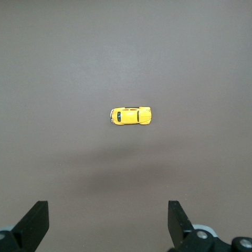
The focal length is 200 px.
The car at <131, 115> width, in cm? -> Probably around 4.4 centimetres.
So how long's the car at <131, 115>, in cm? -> Somewhere around 10.7 centimetres.
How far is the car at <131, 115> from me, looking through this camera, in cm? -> That's 52.6 centimetres.
